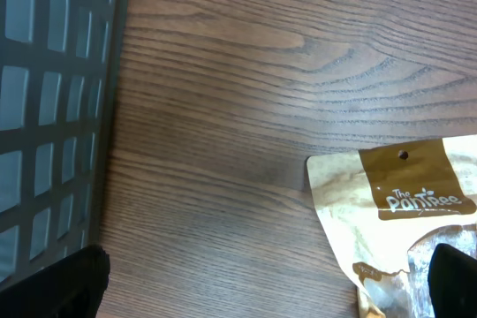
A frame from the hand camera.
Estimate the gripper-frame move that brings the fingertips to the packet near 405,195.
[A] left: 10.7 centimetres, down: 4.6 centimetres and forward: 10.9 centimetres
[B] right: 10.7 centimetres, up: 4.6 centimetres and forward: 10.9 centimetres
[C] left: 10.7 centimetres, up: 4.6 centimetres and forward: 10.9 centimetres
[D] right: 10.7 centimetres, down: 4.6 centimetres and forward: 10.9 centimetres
D
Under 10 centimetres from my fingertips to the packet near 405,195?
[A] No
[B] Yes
A
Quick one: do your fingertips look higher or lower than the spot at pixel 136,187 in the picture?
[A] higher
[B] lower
B
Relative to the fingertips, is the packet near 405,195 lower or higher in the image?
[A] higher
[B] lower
A
